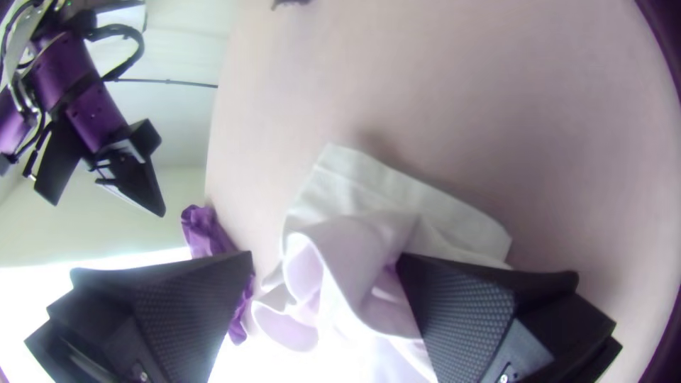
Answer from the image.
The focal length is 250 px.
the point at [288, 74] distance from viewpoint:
27.6 cm
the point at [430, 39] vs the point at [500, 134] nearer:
The point at [500, 134]
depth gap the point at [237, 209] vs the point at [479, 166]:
25.6 cm
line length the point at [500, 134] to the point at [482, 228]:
6.4 cm
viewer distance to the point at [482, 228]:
13.4 cm
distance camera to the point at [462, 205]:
14.5 cm
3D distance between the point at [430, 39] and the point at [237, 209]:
36.7 cm
